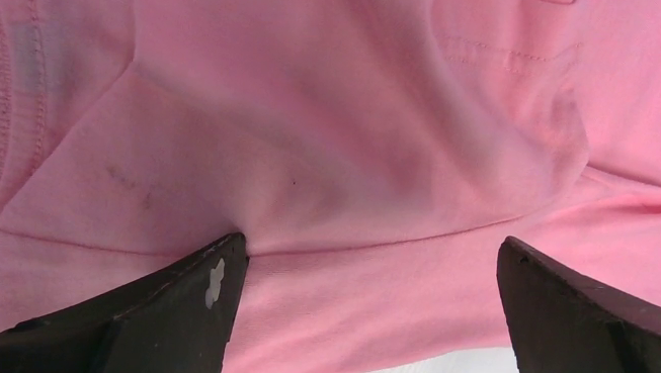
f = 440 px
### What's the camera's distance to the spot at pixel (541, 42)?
0.151 m

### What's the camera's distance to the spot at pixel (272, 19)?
0.124 m

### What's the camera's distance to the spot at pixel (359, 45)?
0.133 m

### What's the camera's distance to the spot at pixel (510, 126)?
0.161 m

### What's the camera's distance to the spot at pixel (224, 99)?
0.126 m

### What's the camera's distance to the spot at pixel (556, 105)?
0.168 m

